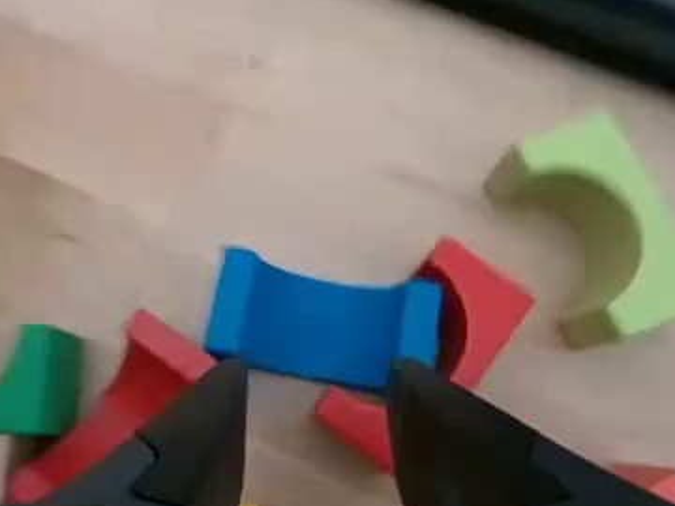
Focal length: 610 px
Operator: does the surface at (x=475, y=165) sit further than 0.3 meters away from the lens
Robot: Nope
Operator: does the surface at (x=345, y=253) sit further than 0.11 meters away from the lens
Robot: Yep
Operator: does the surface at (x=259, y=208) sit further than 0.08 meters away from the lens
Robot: Yep
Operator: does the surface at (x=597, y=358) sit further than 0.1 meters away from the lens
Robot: Yep
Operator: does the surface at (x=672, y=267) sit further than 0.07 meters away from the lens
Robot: Yep
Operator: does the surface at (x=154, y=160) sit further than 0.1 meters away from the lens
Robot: Yep
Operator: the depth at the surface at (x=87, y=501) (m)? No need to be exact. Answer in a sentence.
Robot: The surface at (x=87, y=501) has a depth from the camera of 0.05 meters.
